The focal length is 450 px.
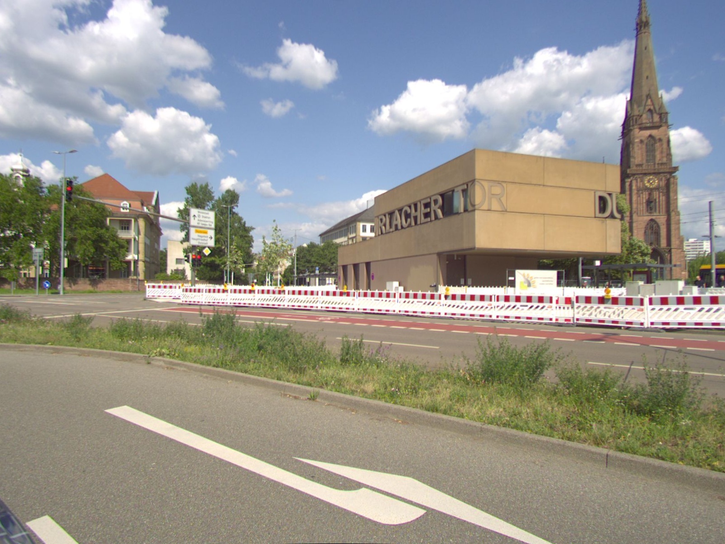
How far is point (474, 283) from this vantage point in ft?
84.5

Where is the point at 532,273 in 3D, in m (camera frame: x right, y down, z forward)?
(8.75, 0.05, 23.77)

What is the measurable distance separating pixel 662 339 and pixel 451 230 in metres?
12.9

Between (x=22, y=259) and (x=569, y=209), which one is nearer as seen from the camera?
(x=569, y=209)

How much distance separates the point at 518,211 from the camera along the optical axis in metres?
22.6

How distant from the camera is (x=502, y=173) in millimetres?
22345

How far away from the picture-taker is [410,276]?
91.9ft

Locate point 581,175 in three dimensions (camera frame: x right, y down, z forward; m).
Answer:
(11.31, -4.86, 23.99)

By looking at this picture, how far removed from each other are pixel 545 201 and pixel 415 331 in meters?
13.1

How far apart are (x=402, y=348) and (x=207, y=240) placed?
22.6 meters

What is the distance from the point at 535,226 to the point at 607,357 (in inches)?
578

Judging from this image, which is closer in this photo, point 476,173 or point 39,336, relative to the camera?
point 39,336

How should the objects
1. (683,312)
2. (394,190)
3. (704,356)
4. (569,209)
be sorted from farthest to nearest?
(394,190), (569,209), (683,312), (704,356)

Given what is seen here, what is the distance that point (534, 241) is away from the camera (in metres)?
23.0

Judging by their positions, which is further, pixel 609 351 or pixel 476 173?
pixel 476 173

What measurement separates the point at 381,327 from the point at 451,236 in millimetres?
10225

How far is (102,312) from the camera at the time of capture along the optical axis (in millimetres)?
20627

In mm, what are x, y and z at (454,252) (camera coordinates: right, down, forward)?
(4692, -970, 23306)

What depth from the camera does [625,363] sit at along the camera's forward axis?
342 inches

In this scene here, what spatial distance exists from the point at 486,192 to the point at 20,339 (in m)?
19.0

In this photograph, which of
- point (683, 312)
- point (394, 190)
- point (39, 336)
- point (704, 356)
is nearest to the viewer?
point (704, 356)

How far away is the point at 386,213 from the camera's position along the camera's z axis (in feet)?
104

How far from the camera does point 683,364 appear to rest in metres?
8.35
